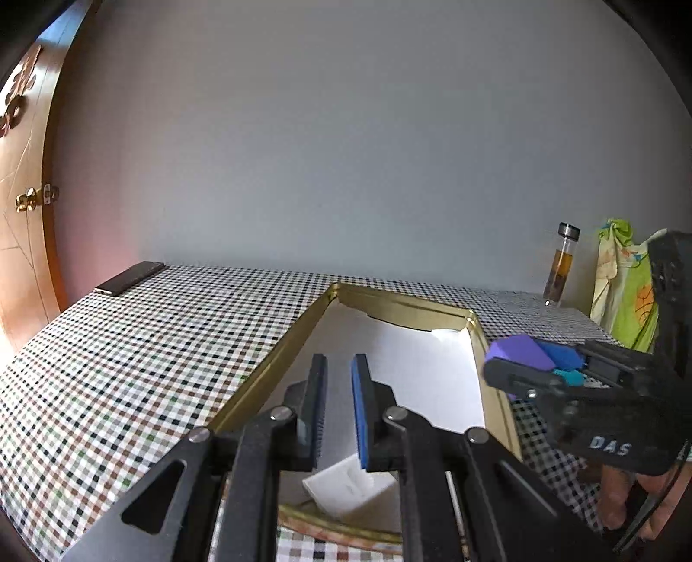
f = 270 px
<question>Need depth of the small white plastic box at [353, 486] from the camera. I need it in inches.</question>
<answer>4.9</answer>
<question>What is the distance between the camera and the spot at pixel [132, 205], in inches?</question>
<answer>18.0</answer>
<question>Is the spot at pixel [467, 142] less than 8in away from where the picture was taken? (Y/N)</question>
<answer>N</answer>
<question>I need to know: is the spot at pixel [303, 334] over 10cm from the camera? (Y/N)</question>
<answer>Y</answer>
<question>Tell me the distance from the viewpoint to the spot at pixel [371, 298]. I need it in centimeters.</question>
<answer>34.9</answer>
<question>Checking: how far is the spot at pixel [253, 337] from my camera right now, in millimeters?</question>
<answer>302</answer>
